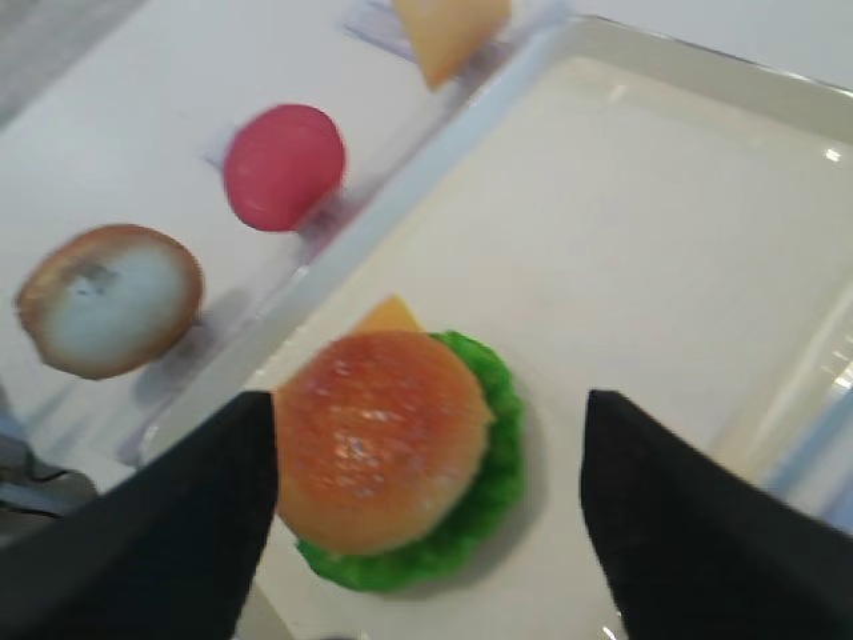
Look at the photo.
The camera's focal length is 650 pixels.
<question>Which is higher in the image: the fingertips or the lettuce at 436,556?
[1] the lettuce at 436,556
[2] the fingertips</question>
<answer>[2] the fingertips</answer>
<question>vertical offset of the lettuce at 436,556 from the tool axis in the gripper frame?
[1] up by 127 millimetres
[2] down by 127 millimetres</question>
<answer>[2] down by 127 millimetres</answer>
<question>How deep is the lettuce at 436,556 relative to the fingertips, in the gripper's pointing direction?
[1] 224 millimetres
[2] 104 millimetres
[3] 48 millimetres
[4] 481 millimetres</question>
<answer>[2] 104 millimetres</answer>
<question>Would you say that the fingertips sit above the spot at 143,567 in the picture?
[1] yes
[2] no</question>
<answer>[1] yes</answer>
